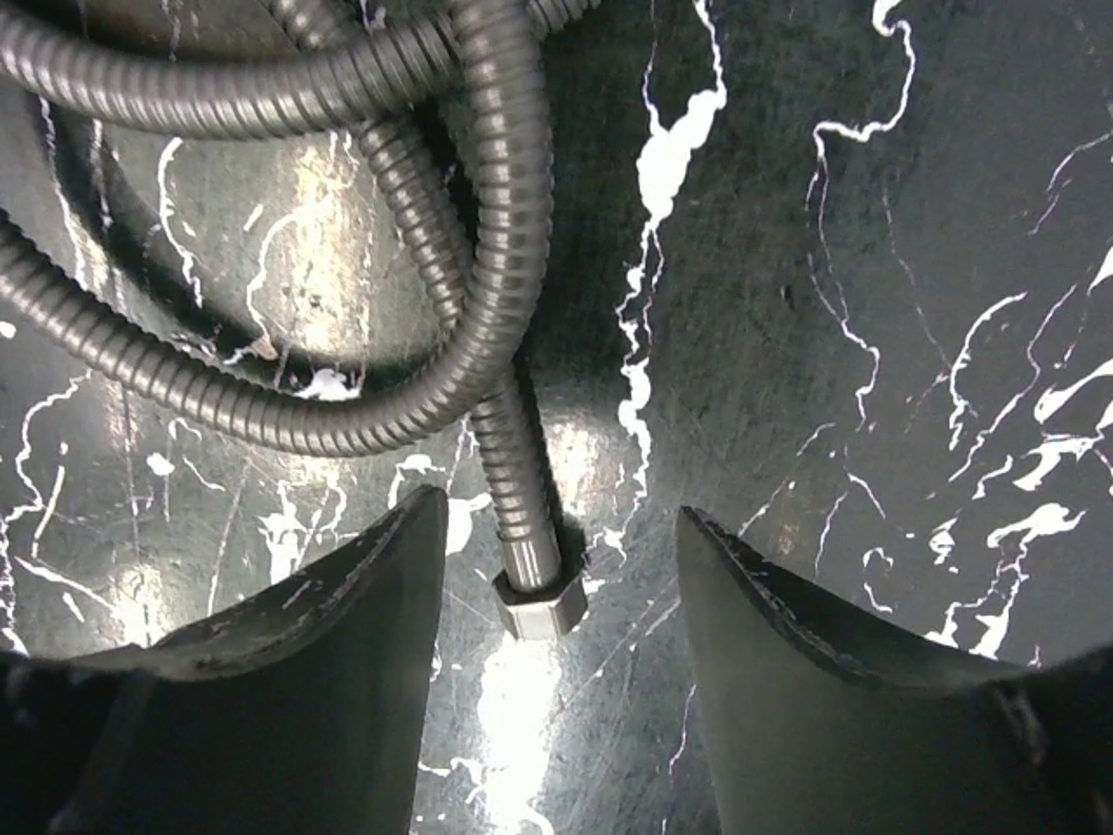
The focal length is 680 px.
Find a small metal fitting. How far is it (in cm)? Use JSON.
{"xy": [539, 616], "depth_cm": 17.3}
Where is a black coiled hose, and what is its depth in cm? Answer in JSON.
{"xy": [385, 70], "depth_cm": 12.0}
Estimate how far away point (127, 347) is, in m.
0.155
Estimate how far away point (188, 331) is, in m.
0.168
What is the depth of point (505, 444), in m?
0.162
